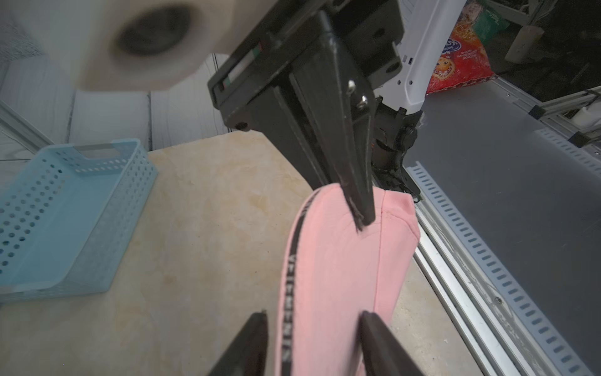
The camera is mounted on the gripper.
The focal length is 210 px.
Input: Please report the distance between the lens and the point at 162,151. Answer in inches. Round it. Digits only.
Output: 20
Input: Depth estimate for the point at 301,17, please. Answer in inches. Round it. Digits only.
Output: 3
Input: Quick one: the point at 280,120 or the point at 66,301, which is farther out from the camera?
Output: point at 66,301
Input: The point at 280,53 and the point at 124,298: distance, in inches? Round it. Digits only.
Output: 17
